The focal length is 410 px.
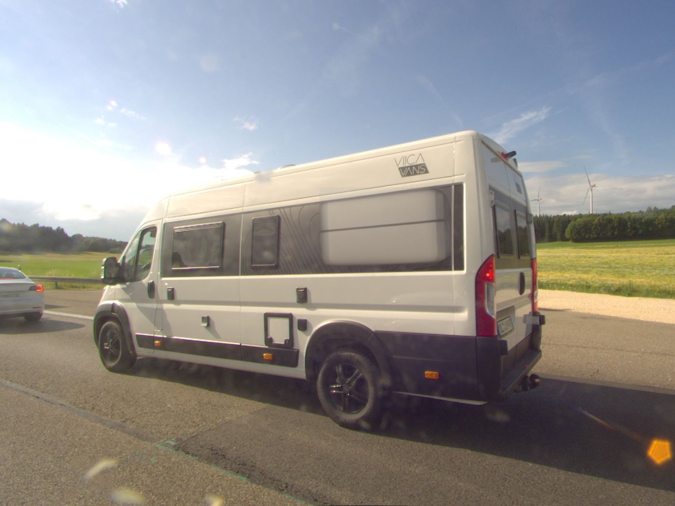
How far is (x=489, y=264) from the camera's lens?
299 cm

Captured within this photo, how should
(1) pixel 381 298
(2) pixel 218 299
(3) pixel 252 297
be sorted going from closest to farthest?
1. (1) pixel 381 298
2. (3) pixel 252 297
3. (2) pixel 218 299

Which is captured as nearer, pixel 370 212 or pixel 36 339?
pixel 370 212

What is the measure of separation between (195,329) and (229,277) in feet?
2.70

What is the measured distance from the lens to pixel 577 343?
24.4ft

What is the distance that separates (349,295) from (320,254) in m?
0.48

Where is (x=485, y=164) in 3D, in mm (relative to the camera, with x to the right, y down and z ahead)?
(1149, -659, 3159)

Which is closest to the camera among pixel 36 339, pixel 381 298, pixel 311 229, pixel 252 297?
pixel 381 298

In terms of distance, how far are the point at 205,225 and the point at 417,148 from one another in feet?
9.02

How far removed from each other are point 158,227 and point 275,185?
214 centimetres

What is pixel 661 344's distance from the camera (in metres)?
7.33

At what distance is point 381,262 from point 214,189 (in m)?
2.48

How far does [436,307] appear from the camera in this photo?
3.26 metres

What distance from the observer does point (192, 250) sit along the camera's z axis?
576 cm

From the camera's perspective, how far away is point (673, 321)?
1070 cm

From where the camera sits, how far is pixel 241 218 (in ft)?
15.2

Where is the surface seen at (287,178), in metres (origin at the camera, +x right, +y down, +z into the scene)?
(-0.51, -0.74, 4.35)

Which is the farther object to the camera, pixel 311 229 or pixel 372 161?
pixel 311 229

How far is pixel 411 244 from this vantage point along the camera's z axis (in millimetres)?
3410

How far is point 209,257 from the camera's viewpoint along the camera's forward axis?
5741mm

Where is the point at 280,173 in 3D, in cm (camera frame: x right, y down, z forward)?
(-59, -81, 441)

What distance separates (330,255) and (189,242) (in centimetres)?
273

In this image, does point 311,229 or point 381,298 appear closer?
point 381,298
